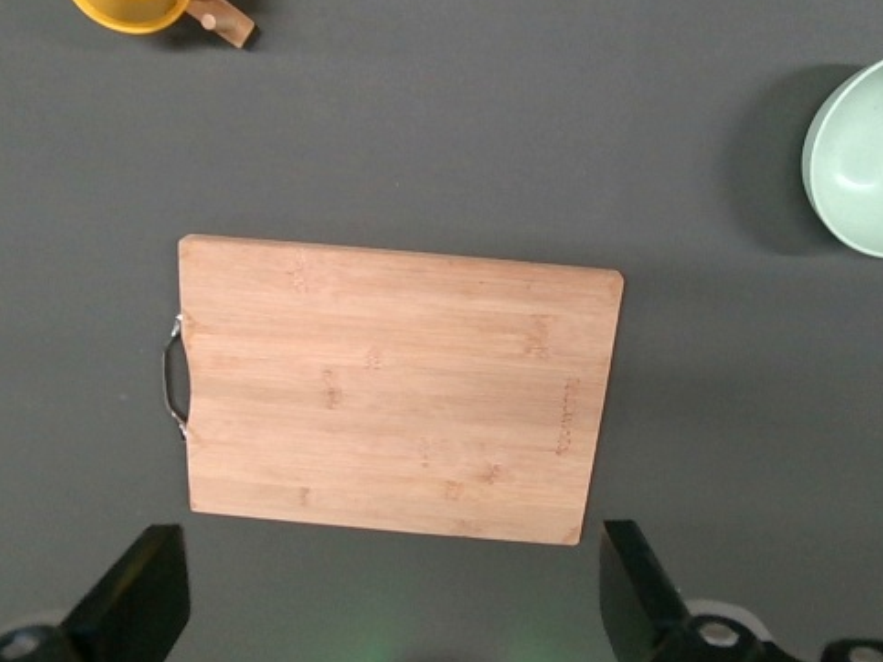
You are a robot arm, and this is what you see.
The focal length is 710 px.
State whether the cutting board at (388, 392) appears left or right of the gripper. left
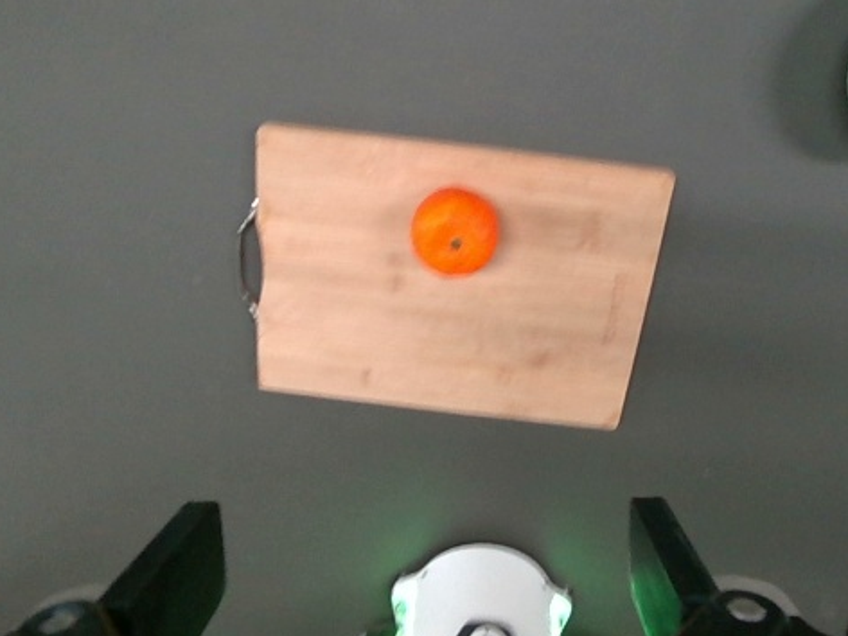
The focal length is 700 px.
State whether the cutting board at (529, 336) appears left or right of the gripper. right
